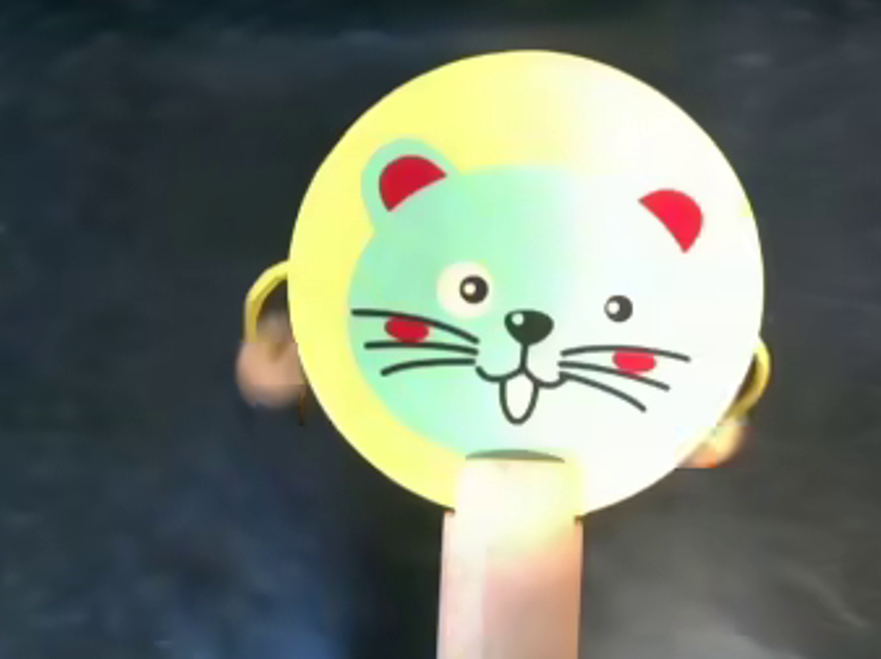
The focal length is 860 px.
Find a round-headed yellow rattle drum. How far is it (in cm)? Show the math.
Position in the image: (521, 270)
Edge pixels: (363, 118), (690, 454)
Apparent span = sqrt((690 - 363)^2 + (454 - 118)^2) = 469 px
Actual span: about 4.4 cm
Depth = focal length * actual span / apparent span = 860 * 4.4 / 469 = 8.1 cm
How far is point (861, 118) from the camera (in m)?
0.211
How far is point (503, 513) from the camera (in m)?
0.077
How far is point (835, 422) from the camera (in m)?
0.204
